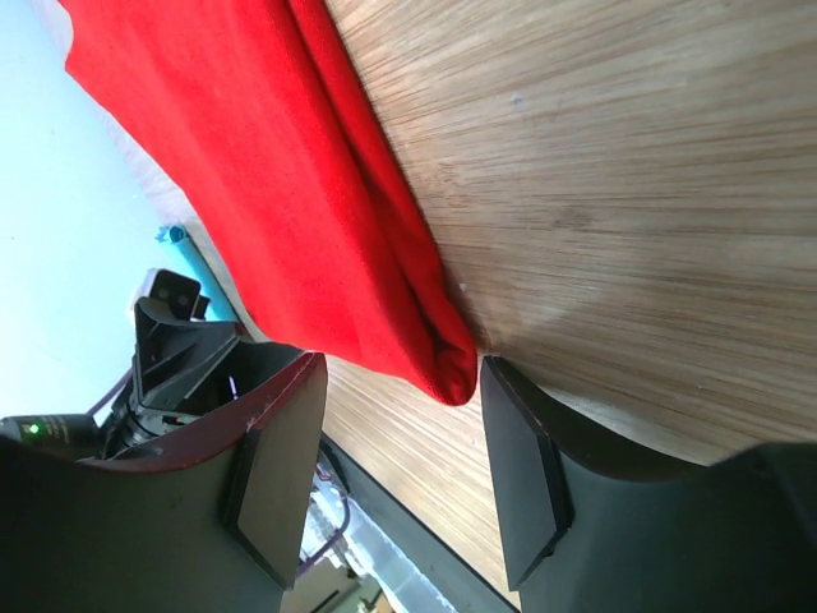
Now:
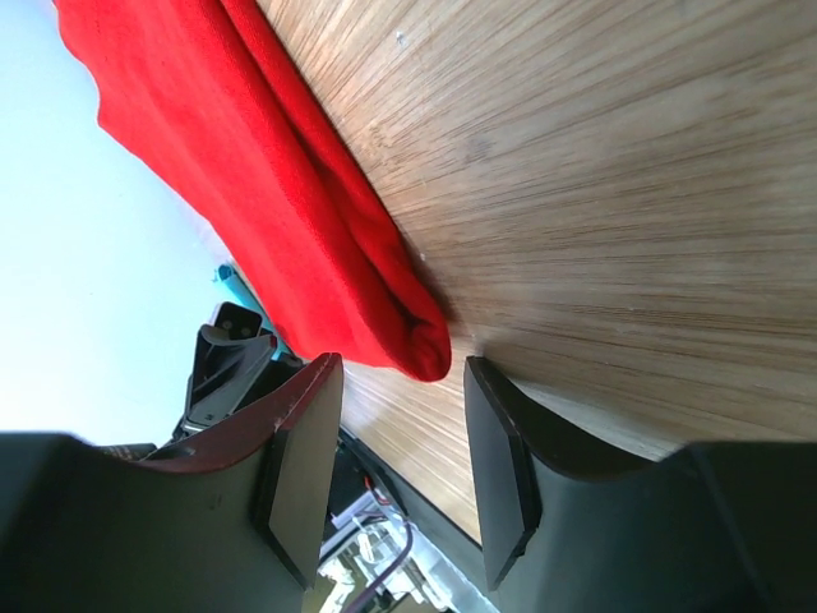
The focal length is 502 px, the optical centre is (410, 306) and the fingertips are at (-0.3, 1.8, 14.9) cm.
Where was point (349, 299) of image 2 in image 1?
[382, 319]
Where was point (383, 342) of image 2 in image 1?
[414, 364]
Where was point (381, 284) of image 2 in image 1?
[418, 308]
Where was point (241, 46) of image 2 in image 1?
[304, 51]
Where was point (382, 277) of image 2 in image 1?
[421, 303]
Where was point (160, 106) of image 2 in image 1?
[162, 73]
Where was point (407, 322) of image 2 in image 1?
[435, 345]
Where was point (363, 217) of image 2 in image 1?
[410, 242]
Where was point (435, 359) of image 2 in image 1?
[464, 386]
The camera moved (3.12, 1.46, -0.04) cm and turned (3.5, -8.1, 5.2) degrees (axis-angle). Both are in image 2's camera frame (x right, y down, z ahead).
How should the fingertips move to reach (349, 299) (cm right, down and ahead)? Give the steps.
Same point in image 1: (382, 319)
Lens distortion: small
With the camera's turn undone = (382, 319) rotated by (-3.5, 8.1, -5.2) degrees = (456, 349)
Shift in x = 456 - 349 = 107 px
Pixels from centre = 456 - 410 = 46 px
Depth = (focal length * move right - pixels from centre * move ahead) / shift = (502 * 3.12 - 46 * (-0.04)) / 107 = (1566.24 - (-1.84)) / 107 = 1568.08 / 107 = 14.7 cm
Right of the camera = (x - centre x) * depth / focal length = (349 - 410) * 14.7 / 502 = -1.8 cm
Down from the camera = (y - centre y) * depth / focal length = (299 - 306) * 14.7 / 502 = -0.2 cm
From the fingertips = (right, down, depth) - fingertips = (-1.8, -0.2, 14.7) - (-0.3, 1.8, 14.9) = (-1.5, -2.0, -0.2) cm
Between the fingers? maybe
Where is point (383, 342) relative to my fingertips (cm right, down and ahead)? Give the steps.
Same point in image 1: (414, 364)
Lens distortion: small
With the camera's turn undone = (414, 364) rotated by (-3.5, 8.1, -5.2) degrees = (493, 392)
Shift in x = 493 - 383 = 110 px
Pixels from centre = 493 - 410 = 83 px
Depth = (focal length * move right - pixels from centre * move ahead) / shift = (502 * 3.12 - 83 * (-0.04)) / 110 = (1566.24 - (-3.32)) / 110 = 1569.56 / 110 = 14.3 cm
Right of the camera = (x - centre x) * depth / focal length = (383 - 410) * 14.3 / 502 = -0.8 cm
Down from the camera = (y - centre y) * depth / focal length = (342 - 306) * 14.3 / 502 = 1.0 cm
From the fingertips = (right, down, depth) - fingertips = (-0.8, 1.0, 14.3) - (-0.3, 1.8, 14.9) = (-0.5, -0.8, -0.6) cm
Between the fingers? yes
